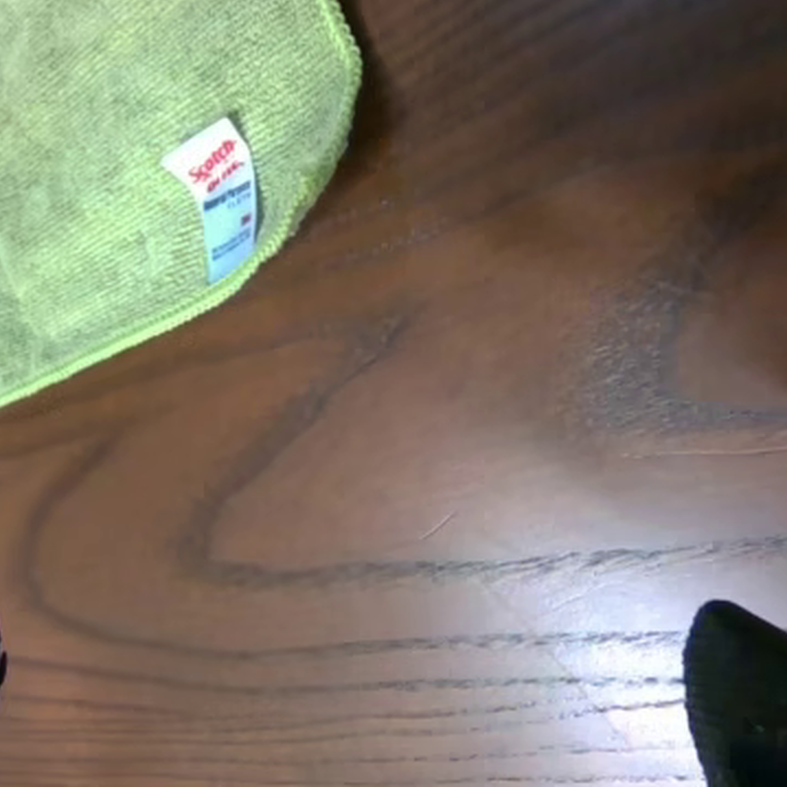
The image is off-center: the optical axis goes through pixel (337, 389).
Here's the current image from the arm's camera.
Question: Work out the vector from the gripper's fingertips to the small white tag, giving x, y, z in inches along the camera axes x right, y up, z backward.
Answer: [-1.3, 3.7, -3.5]

